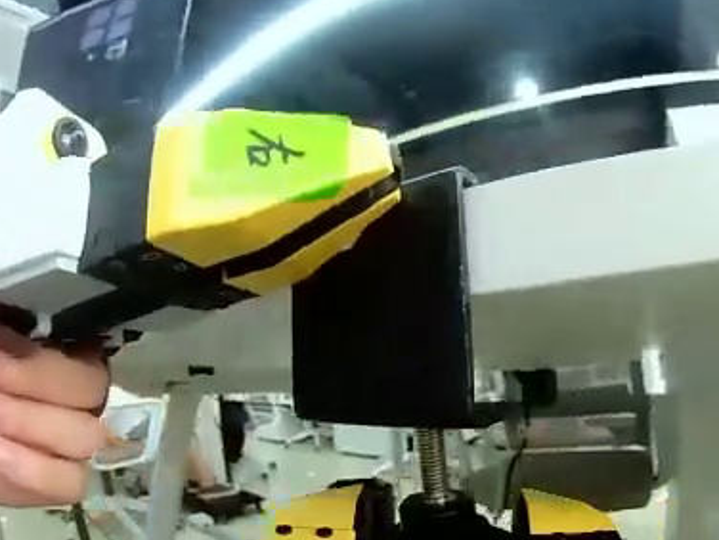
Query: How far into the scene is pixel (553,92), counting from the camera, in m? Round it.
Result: 2.72m
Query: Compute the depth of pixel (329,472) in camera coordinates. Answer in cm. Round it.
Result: 236cm
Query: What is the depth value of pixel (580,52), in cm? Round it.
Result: 232cm
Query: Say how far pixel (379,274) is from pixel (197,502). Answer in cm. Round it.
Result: 198cm
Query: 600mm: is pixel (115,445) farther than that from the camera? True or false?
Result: True
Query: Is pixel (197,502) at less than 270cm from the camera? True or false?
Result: True
